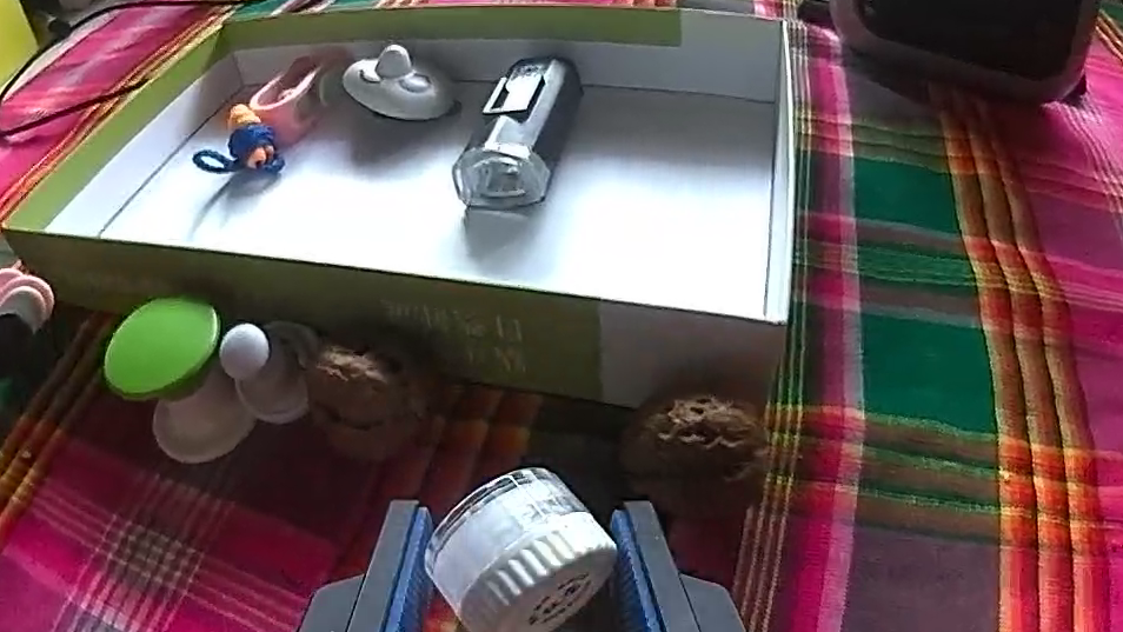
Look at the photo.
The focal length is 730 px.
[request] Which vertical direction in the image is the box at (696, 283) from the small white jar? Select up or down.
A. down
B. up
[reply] B
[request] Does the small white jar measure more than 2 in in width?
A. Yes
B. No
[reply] B
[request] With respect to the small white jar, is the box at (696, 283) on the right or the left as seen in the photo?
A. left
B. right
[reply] B
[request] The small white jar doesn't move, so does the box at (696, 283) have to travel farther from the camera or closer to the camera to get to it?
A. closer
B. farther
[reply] A
